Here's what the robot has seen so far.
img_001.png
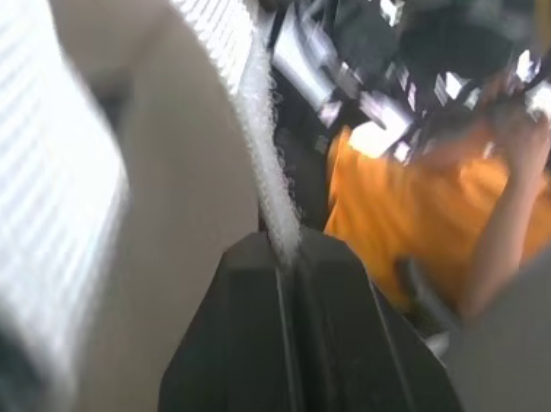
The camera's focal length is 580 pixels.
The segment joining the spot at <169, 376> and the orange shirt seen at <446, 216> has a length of 96.0 cm.
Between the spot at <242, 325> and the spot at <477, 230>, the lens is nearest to the spot at <242, 325>.
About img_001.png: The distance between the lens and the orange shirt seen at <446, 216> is 97.7 cm.
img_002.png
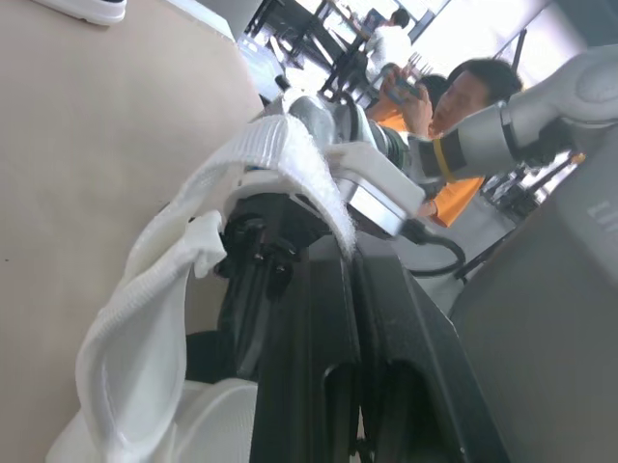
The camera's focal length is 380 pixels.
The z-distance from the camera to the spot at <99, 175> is 24.6 cm.
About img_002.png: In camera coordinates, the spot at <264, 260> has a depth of 17.8 cm.
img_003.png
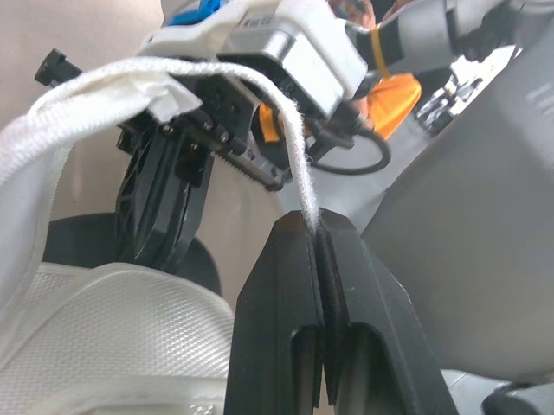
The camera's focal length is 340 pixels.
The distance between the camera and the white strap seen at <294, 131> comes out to 8.5 cm.
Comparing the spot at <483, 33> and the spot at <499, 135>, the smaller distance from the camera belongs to the spot at <499, 135>.
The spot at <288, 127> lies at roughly 8.7 cm from the camera.
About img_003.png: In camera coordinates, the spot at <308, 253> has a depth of 7.0 cm.
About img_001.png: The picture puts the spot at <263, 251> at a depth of 8.1 cm.
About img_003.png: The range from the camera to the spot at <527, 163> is 21.2 cm.
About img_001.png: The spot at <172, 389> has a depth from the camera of 6.1 cm.
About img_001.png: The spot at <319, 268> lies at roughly 7.5 cm from the camera.
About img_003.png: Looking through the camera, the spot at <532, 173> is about 20.9 cm away.
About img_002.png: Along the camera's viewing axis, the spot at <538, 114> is 31.9 cm out.
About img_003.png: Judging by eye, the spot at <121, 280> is 11.7 cm from the camera.
